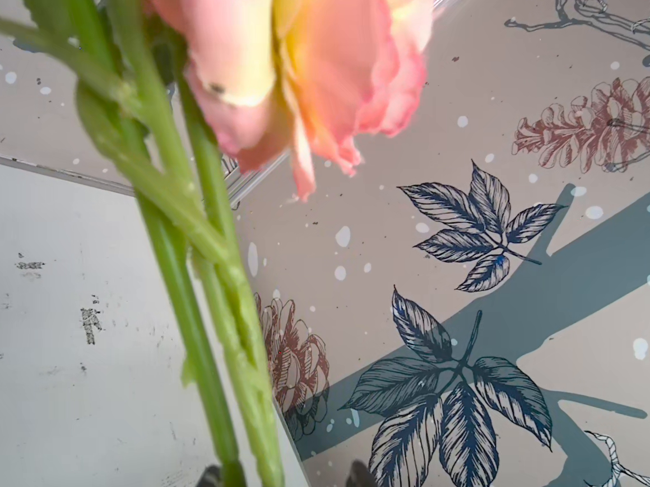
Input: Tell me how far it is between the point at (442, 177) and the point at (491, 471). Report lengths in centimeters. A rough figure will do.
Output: 41 cm
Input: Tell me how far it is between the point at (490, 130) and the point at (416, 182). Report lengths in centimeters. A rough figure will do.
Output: 12 cm
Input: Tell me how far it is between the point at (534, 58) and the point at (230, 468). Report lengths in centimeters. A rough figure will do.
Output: 68 cm
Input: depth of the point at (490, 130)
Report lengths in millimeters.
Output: 608 mm
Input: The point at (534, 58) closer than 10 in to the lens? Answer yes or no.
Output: no
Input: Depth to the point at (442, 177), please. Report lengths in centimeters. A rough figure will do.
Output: 63 cm
